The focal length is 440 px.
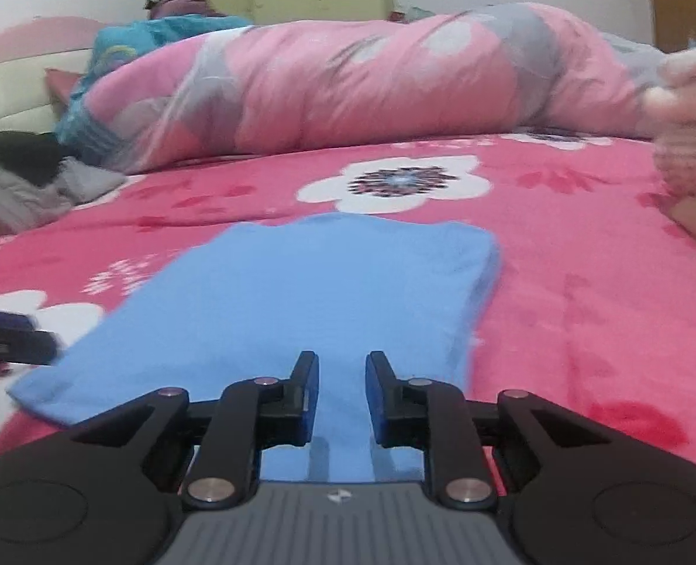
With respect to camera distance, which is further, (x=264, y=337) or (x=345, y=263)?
(x=345, y=263)

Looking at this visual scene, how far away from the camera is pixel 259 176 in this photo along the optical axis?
0.67 meters

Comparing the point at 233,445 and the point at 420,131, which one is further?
the point at 420,131

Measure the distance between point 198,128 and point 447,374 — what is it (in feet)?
2.38

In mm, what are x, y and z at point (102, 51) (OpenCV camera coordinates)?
(-612, -574, 852)

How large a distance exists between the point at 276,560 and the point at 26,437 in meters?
0.23

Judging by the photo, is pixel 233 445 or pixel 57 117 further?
pixel 57 117

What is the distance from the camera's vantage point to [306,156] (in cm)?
73.8

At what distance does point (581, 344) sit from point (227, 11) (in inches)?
101.73

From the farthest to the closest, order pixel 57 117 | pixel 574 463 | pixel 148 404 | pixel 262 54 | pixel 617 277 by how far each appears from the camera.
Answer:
pixel 57 117
pixel 262 54
pixel 617 277
pixel 148 404
pixel 574 463

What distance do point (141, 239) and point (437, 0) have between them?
2.50m

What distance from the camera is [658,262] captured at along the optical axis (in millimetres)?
300

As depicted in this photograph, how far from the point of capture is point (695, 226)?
342mm

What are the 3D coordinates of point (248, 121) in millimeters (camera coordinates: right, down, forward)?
(-180, -293, 742)

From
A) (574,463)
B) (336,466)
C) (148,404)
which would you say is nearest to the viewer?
(574,463)

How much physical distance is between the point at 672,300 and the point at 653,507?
0.889ft

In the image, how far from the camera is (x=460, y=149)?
662 millimetres

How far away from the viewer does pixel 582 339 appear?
22.3 cm

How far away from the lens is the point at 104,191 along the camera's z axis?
0.72 metres

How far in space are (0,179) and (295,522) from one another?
775 mm

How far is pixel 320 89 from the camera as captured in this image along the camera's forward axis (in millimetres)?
710

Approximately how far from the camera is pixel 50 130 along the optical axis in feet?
3.97

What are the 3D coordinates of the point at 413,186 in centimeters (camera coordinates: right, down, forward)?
(8.2, -12.1, 53.8)
